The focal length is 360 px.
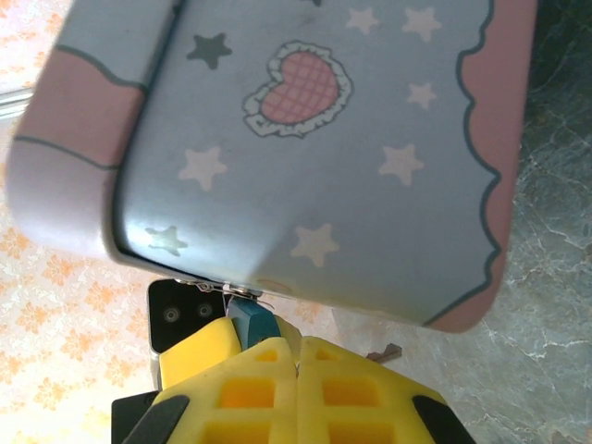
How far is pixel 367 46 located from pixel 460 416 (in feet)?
0.83

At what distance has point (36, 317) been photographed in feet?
2.16

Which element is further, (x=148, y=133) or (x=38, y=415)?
(x=38, y=415)

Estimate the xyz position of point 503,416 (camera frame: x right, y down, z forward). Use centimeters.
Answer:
(10.5, 10.2, 18.5)

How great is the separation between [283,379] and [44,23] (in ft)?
2.32

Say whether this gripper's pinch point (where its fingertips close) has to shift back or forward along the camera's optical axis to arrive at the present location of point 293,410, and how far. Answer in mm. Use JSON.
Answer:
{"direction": "back", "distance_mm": 34}

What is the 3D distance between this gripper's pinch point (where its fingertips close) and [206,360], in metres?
0.04

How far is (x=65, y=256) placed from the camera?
67.7cm

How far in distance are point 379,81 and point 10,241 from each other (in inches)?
32.42

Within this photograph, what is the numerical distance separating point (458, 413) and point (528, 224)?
170 mm

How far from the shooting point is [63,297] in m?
0.67

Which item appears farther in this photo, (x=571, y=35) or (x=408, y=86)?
(x=571, y=35)

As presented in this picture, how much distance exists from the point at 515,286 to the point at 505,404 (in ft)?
0.25

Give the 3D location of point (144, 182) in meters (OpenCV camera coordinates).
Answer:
(-0.027, -0.006, 0.063)

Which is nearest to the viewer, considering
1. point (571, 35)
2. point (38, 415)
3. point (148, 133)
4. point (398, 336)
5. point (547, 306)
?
point (148, 133)

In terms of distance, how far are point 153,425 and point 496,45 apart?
90 mm

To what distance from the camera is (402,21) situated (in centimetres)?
6.7

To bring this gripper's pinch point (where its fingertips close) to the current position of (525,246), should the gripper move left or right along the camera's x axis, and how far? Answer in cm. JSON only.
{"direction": "right", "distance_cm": 8.4}

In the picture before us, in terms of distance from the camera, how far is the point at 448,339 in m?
0.22

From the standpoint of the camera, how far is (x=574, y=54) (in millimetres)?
95

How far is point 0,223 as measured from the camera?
67.3 cm

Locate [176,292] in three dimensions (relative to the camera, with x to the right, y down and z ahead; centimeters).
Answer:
(-6.9, 4.1, 20.0)

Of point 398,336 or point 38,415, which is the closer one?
point 398,336

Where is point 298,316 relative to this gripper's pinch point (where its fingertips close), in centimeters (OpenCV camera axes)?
(-0.3, 15.2, 60.0)

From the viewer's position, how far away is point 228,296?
21.1 centimetres

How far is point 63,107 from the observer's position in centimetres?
6.4

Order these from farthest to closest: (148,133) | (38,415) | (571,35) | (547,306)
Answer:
(38,415) > (547,306) > (571,35) > (148,133)
